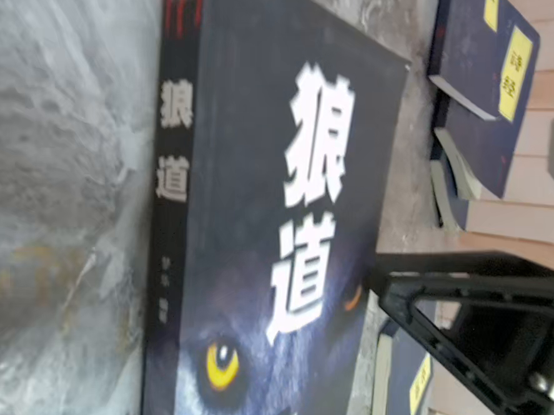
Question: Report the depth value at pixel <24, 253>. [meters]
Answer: 0.078 m

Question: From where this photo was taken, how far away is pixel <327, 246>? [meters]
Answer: 0.183 m

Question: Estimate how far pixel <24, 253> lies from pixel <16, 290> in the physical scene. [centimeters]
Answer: 0.7 cm

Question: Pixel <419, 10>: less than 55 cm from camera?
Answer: Yep

